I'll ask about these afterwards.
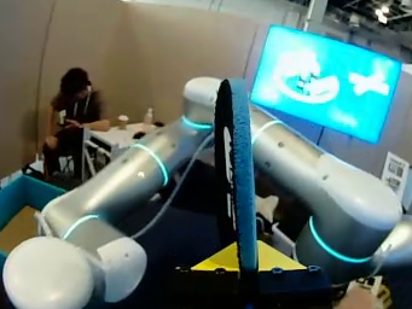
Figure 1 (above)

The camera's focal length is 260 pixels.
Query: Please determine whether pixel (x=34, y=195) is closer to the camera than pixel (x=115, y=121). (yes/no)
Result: Yes
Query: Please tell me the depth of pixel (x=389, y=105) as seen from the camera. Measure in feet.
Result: 4.7 ft
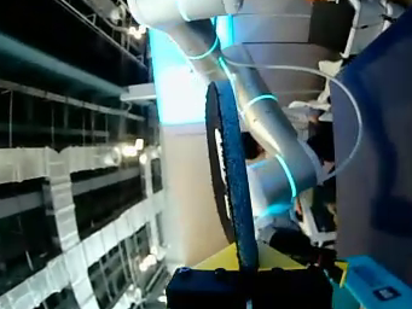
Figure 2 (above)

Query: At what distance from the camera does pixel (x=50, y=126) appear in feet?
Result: 12.8 ft
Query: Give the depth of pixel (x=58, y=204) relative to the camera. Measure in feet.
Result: 11.4 ft
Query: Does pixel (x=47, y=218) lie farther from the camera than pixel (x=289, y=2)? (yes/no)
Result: Yes
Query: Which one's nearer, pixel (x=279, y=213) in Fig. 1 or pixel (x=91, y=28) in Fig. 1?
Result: Pixel (x=279, y=213) in Fig. 1
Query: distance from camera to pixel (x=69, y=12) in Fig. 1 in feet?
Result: 6.4 ft
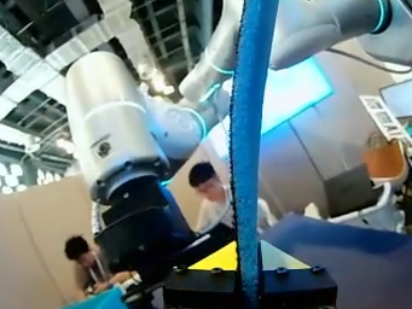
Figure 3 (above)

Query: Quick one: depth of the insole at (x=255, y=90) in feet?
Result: 0.2 ft
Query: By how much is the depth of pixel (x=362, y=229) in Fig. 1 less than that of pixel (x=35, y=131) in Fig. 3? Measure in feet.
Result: 16.6 ft
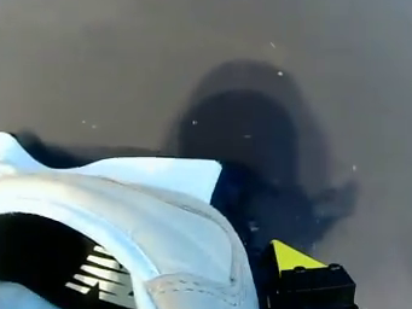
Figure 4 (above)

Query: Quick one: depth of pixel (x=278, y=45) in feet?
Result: 0.5 ft
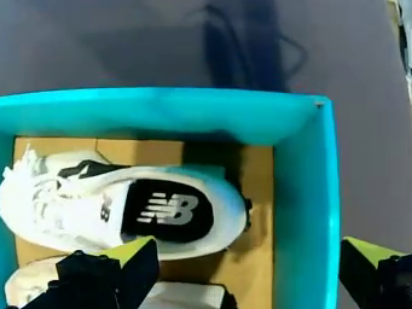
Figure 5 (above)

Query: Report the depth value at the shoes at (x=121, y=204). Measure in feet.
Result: 0.6 ft
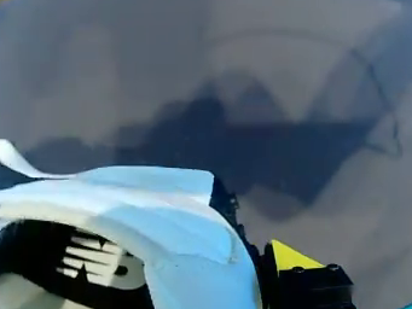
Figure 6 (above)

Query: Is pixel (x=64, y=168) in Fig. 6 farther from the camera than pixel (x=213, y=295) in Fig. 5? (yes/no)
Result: Yes
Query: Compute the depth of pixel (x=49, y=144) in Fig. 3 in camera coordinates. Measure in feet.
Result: 19.0 ft
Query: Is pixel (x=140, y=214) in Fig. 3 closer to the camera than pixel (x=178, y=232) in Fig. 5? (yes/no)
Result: Yes
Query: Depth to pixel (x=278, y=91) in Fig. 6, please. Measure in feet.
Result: 0.9 ft
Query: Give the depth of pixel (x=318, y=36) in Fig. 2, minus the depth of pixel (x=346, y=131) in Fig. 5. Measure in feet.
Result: 3.5 ft
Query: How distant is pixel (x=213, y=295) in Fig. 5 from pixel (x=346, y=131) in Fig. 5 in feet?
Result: 0.9 ft
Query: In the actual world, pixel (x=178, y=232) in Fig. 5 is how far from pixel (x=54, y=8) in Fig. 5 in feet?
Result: 1.3 ft
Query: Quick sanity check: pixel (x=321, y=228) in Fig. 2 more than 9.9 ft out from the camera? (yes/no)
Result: No
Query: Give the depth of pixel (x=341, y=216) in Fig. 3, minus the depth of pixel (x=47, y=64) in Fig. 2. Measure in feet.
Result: -6.6 ft
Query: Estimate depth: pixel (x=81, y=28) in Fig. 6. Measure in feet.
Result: 0.9 ft
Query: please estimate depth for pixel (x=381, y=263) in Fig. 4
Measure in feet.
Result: 0.5 ft
